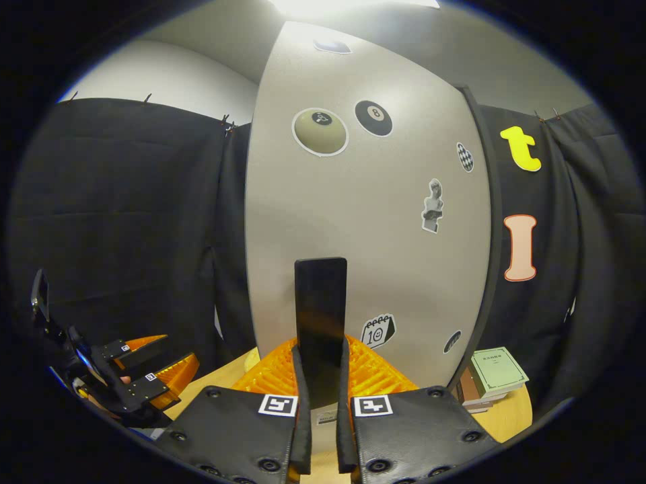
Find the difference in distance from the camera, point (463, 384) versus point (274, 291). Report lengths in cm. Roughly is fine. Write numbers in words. twenty-six centimetres
